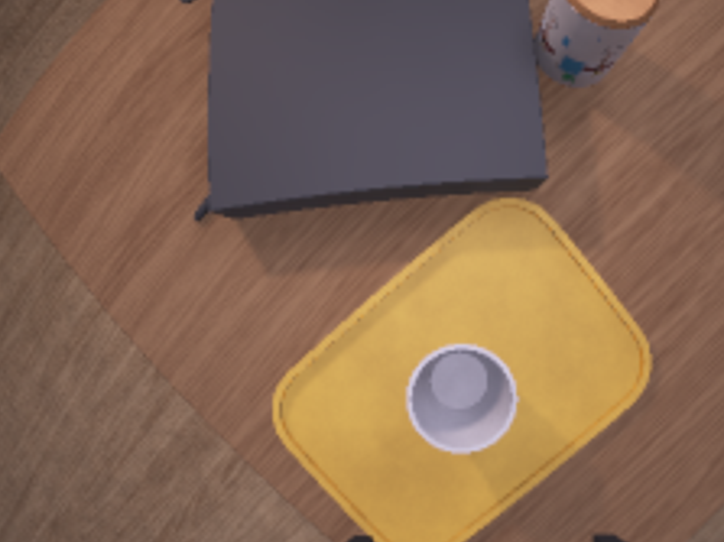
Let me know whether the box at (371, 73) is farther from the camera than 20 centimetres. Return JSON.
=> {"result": true}
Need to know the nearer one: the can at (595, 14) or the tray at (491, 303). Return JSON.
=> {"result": "can"}
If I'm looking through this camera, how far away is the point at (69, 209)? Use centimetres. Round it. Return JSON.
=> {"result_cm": 49}
